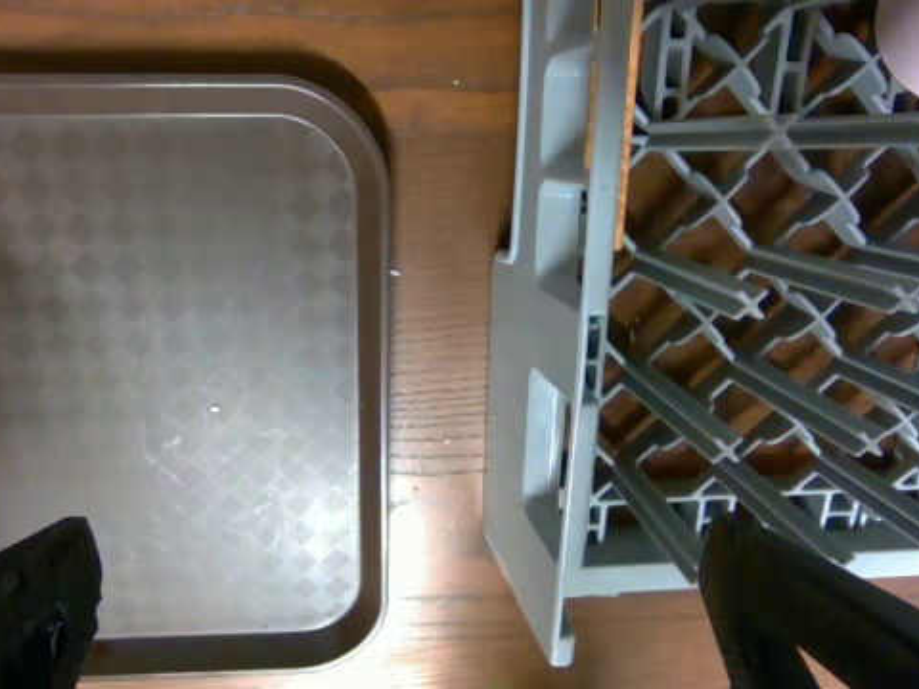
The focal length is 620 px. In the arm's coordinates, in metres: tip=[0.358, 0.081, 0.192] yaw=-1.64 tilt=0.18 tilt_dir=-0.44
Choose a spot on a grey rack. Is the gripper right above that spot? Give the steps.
Grey rack: at (895, 513)
Where the gripper would land: (359, 302)
Offset right in the picture: about 0.238 m
Offset up in the picture: about -0.087 m
Picture right, in the arm's axes = (cos(yaw), sin(yaw)) = (cos(-1.64), sin(-1.64)) = (-0.069, -0.998)
Picture up, in the arm's axes = (-sin(yaw), cos(yaw)) = (0.998, -0.069)
Move = offset right * picture right + offset up * picture up = 0.238 * (-0.069, -0.998) + (-0.087) * (0.998, -0.069) = (-0.103, -0.232) m
Target = tip + move = (0.358, 0.081) + (-0.103, -0.232) = (0.255, -0.151) m
Distance to move = sqrt((-0.103)^2 + (-0.232)^2) = 0.254 m
Lined up (within 0.02 m)? 0.254 >= 0.02, so no
